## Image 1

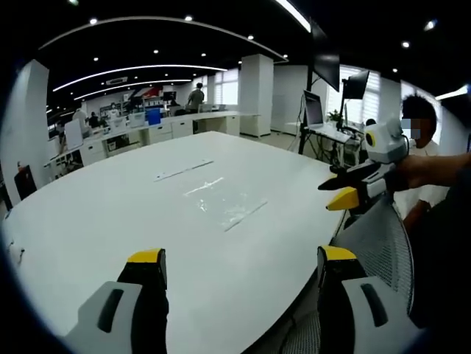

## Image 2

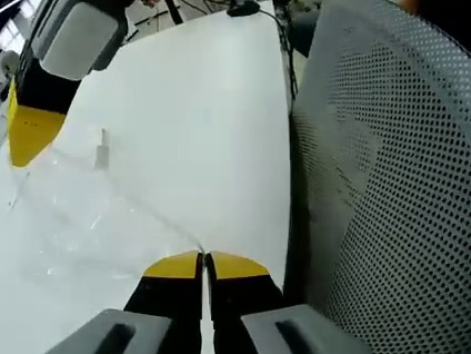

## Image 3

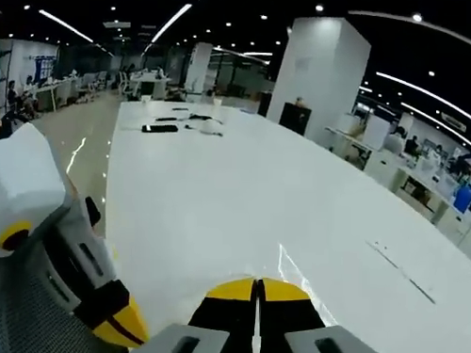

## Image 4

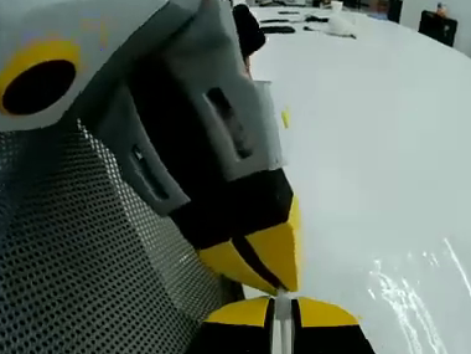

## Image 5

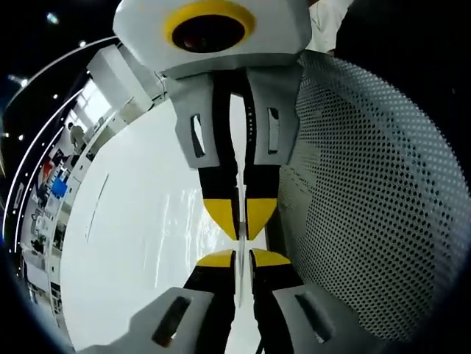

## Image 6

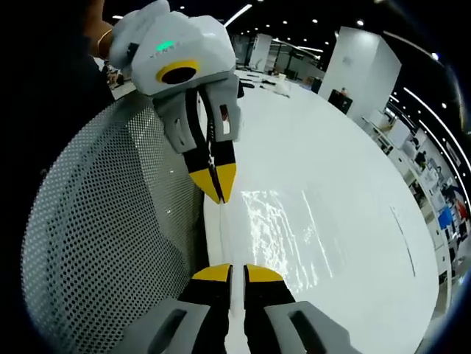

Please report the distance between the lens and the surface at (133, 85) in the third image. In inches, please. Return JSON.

{"answer_in": 154}

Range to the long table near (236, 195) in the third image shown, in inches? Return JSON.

{"answer_in": 20}

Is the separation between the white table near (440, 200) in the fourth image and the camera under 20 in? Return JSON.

{"answer": true}

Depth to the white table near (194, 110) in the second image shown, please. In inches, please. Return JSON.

{"answer_in": 14}

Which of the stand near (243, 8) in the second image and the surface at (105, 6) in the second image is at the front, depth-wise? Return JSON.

{"answer": "surface at (105, 6) in the second image"}

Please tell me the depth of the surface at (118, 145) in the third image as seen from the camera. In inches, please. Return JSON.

{"answer_in": 24}

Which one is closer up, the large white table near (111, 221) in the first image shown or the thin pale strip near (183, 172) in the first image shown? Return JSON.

{"answer": "large white table"}

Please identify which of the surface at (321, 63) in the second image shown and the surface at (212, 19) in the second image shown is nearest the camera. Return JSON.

{"answer": "surface at (321, 63) in the second image shown"}

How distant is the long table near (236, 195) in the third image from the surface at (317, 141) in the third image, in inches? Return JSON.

{"answer_in": 91}

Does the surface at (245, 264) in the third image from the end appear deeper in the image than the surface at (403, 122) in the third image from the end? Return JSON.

{"answer": false}

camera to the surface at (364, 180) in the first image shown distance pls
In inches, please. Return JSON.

{"answer_in": 7}

